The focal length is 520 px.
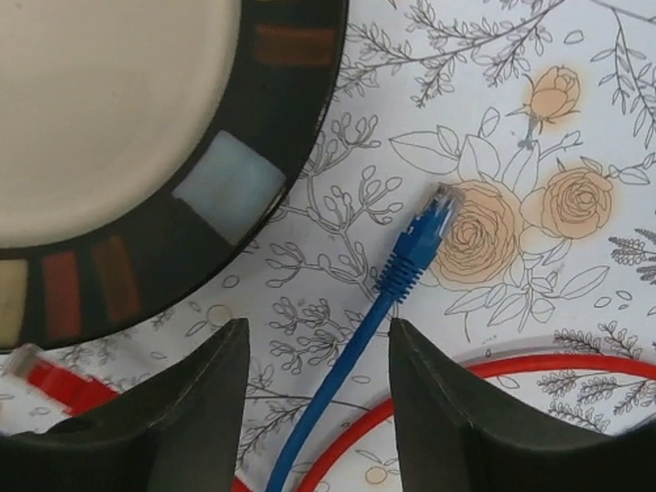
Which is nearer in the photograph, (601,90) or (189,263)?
(189,263)

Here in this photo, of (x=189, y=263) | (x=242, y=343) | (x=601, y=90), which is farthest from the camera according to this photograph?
(x=601, y=90)

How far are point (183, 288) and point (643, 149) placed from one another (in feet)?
0.555

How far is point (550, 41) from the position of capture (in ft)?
0.592

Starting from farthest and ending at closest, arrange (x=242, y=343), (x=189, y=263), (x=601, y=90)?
(x=601, y=90), (x=189, y=263), (x=242, y=343)

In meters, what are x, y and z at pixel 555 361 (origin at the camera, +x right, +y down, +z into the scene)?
(0.083, 0.042, 0.186)

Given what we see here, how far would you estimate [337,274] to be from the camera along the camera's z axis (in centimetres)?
18.9

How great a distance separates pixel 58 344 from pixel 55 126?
0.070 m

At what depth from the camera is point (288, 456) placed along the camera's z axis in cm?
18.7

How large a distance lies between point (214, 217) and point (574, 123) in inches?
5.14

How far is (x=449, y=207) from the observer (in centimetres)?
17.6

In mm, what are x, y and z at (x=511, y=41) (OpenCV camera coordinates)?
(63, -71, 180)

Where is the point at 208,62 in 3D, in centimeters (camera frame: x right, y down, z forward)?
(-3.7, -5.8, 16.3)

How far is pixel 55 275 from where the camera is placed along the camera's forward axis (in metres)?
0.164

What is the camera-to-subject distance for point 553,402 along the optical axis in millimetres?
202

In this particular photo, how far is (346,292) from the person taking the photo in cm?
19.0

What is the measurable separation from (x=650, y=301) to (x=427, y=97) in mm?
117

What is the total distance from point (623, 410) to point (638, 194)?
0.086 m

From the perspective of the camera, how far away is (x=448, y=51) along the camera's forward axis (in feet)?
0.588

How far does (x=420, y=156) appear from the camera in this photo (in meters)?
0.184

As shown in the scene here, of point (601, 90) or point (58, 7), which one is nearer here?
point (58, 7)

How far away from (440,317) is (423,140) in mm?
65

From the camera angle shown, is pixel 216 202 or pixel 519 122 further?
pixel 519 122
